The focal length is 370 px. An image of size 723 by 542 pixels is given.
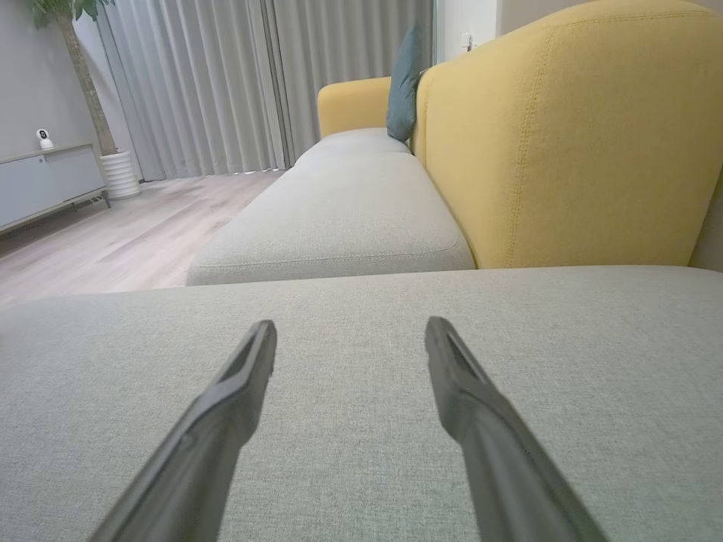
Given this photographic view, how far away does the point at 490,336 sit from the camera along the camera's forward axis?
1.103 feet

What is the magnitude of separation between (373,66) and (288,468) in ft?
12.576

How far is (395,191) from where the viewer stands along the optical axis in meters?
0.965

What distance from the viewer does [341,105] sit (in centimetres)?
281.7

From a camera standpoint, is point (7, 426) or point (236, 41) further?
point (236, 41)

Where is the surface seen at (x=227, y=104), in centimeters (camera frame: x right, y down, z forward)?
(-129.3, -160.7, 364.3)

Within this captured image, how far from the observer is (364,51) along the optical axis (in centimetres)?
345.9

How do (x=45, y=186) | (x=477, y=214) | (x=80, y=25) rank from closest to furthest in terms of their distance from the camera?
(x=477, y=214) < (x=45, y=186) < (x=80, y=25)

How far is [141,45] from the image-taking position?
3.447 meters

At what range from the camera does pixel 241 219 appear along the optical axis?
0.875 metres

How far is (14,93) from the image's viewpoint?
2.497 meters

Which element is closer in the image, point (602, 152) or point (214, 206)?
point (602, 152)

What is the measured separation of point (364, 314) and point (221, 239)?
0.488 meters

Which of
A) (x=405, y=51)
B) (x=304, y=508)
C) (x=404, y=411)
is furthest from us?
(x=405, y=51)

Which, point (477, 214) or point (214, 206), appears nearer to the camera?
point (477, 214)

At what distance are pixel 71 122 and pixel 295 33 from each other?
2044 millimetres

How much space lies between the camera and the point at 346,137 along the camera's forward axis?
238.1 cm

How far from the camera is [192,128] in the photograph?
12.282 feet

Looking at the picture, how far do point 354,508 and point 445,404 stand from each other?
16.3cm

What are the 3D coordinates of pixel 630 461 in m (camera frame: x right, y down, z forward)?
(0.164, 0.116, 0.219)

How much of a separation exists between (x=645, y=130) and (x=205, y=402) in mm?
635

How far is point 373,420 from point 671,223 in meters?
0.573

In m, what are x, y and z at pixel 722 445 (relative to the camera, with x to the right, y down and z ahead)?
(0.228, 0.109, 0.224)
